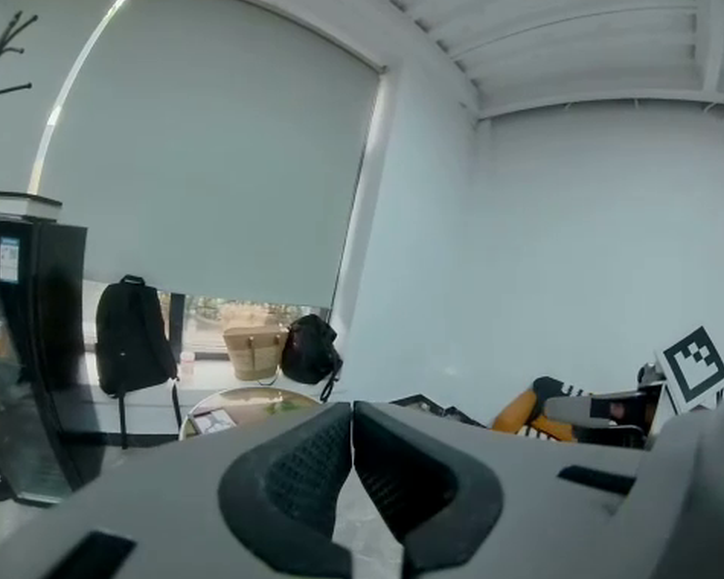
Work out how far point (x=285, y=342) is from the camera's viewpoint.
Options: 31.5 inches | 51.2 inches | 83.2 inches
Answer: 51.2 inches
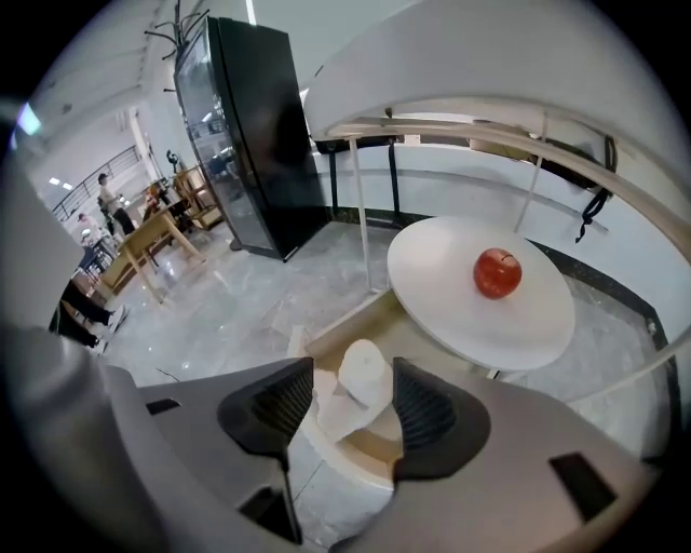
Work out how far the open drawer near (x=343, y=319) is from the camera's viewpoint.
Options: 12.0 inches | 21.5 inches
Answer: 12.0 inches
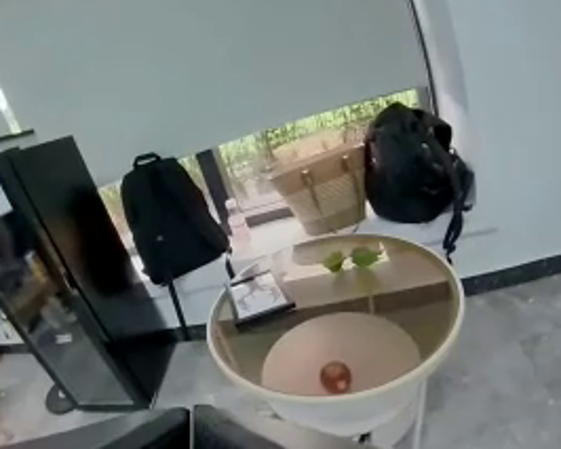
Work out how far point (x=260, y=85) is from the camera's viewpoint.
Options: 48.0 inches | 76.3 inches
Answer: 48.0 inches
